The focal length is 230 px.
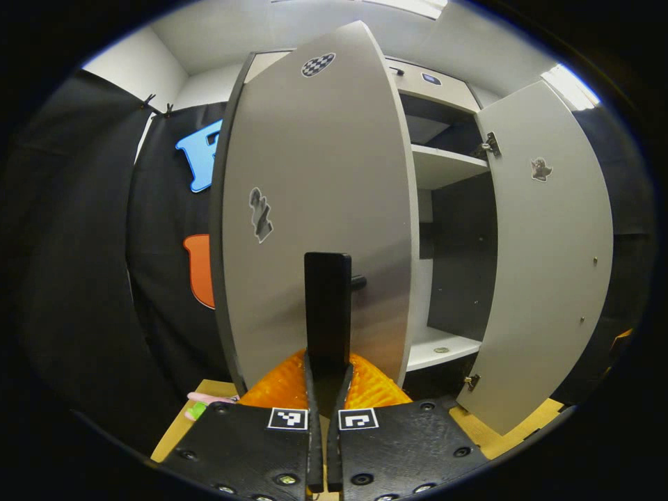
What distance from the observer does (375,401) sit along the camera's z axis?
0.077 m

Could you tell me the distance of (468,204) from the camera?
43.0 centimetres

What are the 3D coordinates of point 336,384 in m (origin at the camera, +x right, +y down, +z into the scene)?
(0.002, 0.083, 0.101)

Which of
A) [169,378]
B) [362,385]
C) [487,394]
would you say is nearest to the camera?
[362,385]

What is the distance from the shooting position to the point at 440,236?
1.819ft

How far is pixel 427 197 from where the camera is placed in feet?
1.916

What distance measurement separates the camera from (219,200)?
257 millimetres

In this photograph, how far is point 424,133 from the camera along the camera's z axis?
0.481 m

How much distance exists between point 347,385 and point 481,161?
45.6 cm

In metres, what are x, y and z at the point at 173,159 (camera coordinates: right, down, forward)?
(-0.602, -0.396, 0.616)

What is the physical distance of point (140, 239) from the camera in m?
0.578

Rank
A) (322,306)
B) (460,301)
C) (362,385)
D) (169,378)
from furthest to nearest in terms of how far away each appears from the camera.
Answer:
(169,378), (460,301), (322,306), (362,385)

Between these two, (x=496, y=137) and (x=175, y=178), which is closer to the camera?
(x=496, y=137)

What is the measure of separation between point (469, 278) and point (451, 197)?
230 millimetres

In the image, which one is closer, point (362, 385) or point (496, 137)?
point (362, 385)

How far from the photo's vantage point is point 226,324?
0.853 ft

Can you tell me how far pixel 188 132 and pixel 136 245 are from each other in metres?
0.539

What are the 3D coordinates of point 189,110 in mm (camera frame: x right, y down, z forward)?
(-618, -699, 625)

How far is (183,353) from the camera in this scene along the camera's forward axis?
616 millimetres

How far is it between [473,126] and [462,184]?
163 mm

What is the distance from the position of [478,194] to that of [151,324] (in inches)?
43.74

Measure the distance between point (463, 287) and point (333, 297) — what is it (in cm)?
45.9

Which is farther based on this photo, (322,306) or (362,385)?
(322,306)
